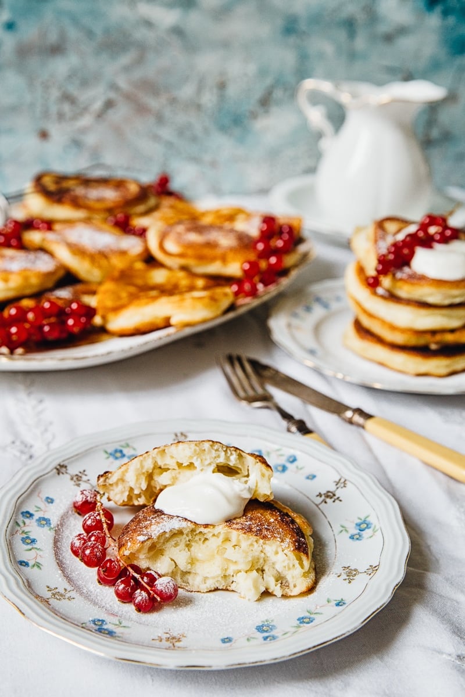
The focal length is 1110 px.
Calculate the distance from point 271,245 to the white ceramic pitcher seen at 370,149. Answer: 7 inches.
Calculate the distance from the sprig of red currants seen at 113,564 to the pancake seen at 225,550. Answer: 2 inches.
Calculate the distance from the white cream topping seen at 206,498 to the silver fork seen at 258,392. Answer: 7 inches.
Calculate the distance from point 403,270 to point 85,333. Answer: 8 inches.
